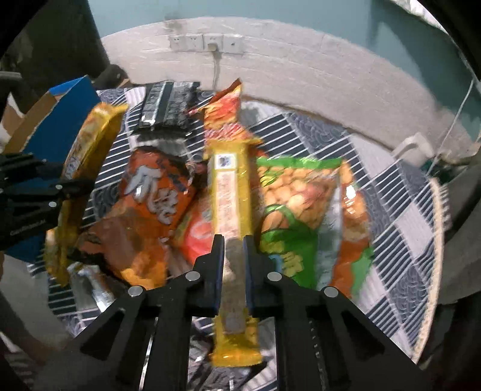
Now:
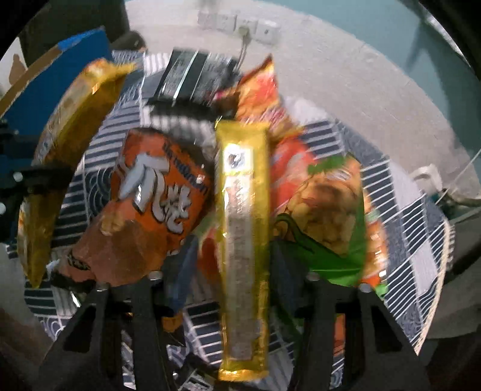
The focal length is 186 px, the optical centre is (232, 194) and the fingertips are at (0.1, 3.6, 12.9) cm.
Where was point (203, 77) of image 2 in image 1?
[171, 103]
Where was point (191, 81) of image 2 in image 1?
[162, 108]
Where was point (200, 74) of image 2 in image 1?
[169, 101]
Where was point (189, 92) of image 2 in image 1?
[163, 117]
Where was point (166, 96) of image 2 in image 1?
[146, 123]
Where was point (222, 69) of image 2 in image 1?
[186, 93]
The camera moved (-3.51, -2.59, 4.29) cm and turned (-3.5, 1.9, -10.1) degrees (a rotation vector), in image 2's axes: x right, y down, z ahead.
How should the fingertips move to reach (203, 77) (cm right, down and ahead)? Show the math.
Same point in image 1: (171, 103)
Lens distortion: too large to triangulate
Estimated depth ≈ 17.2 cm
Right of the camera ≈ -3.2 cm
Down from the camera ≈ -12.8 cm
From the fingertips = (right, down, depth) - fingertips = (-3.2, -12.8, 17.2) - (0.1, 3.6, 12.9) = (-3.3, -16.4, 4.3) cm
If I closed now, would that point be between the fingertips? no
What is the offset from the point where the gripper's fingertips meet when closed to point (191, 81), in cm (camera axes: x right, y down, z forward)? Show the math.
Same point in image 1: (162, 108)
Lens distortion: too large to triangulate
Estimated depth ≈ 16.7 cm
Right of the camera ≈ -4.4 cm
Down from the camera ≈ -12.0 cm
From the fingertips = (right, down, depth) - fingertips = (-4.4, -12.0, 16.7) - (0.1, 3.6, 12.9) = (-4.5, -15.6, 3.8) cm
If I closed now, would that point be between the fingertips? no
